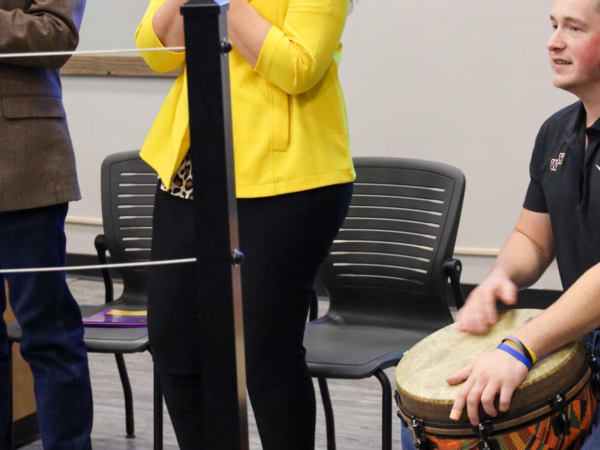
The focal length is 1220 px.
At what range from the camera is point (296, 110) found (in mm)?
2299

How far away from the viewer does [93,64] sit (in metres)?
4.81

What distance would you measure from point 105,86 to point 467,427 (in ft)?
11.7

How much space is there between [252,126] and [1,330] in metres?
0.91

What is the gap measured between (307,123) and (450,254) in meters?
0.56

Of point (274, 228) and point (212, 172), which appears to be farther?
point (274, 228)

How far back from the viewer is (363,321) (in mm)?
2853

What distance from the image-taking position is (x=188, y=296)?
2.37 metres

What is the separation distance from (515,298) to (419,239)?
696 millimetres

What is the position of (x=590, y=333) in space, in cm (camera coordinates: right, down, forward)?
(50, 19, 209)

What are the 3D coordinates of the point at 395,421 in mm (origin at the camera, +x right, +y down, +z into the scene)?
(282, 576, 3581)

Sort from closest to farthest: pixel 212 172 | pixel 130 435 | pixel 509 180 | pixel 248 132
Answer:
pixel 212 172
pixel 248 132
pixel 130 435
pixel 509 180

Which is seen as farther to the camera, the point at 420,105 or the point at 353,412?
the point at 420,105

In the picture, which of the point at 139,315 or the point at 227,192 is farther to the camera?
the point at 139,315

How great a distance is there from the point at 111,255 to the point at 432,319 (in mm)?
876

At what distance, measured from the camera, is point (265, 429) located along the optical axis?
8.11 feet

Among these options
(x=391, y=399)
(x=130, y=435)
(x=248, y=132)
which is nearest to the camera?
(x=248, y=132)

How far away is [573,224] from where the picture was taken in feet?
6.94

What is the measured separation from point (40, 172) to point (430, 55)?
2219 mm

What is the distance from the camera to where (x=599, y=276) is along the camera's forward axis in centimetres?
191

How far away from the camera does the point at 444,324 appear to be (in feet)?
8.99

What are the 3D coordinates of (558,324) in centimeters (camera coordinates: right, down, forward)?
(40, 15, 189)

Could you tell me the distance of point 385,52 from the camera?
15.0 feet
